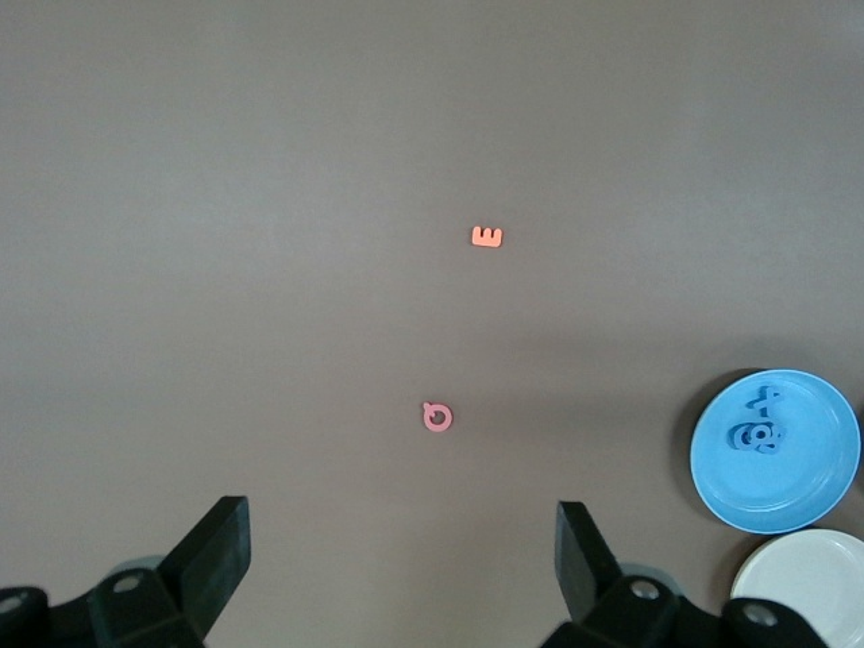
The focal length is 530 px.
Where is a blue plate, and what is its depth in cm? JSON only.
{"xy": [797, 479], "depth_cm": 62.4}
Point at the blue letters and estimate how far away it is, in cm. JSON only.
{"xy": [759, 431], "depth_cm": 61.0}
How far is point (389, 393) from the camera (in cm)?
61.3
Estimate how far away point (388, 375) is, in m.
0.61
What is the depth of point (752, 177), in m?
0.59
